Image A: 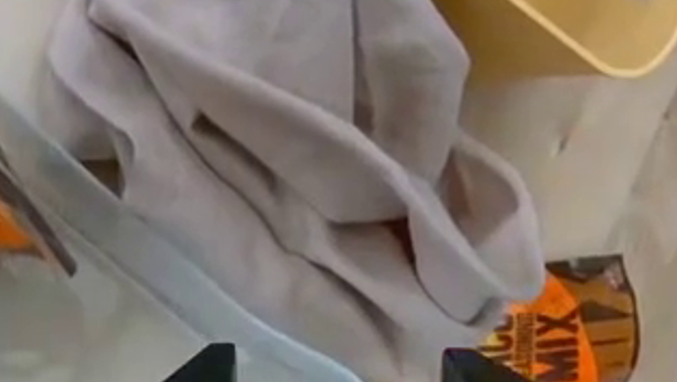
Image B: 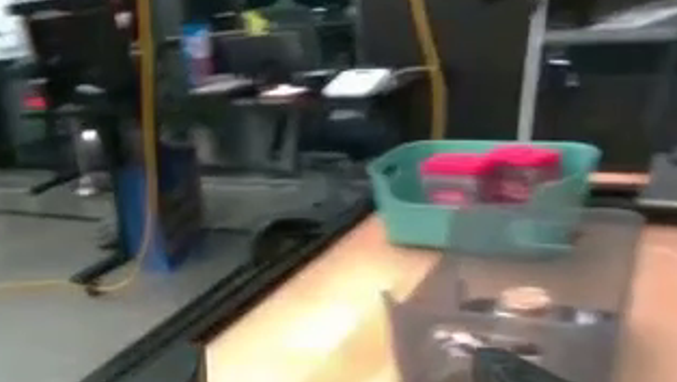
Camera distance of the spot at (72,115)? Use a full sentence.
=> The distance between the camera and the spot at (72,115) comes out to 281.3 centimetres.
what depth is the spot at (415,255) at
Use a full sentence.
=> In this image, the depth of the spot at (415,255) is roughly 73.9 centimetres.
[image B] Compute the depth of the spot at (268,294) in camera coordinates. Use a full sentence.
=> The spot at (268,294) appears at a camera distance of 67.2 centimetres.
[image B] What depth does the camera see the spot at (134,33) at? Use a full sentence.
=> The camera sees the spot at (134,33) at a depth of 270.5 centimetres.
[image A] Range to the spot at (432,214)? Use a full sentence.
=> The distance between the lens and the spot at (432,214) is 18.0 centimetres.
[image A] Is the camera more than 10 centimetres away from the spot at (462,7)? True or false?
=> true
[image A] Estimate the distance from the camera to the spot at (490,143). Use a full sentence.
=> From where the picture was taken, the spot at (490,143) is about 32.8 centimetres away.
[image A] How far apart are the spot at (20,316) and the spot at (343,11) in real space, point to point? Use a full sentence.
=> Measured in 3D, the distance from the spot at (20,316) to the spot at (343,11) is 13.9 centimetres.
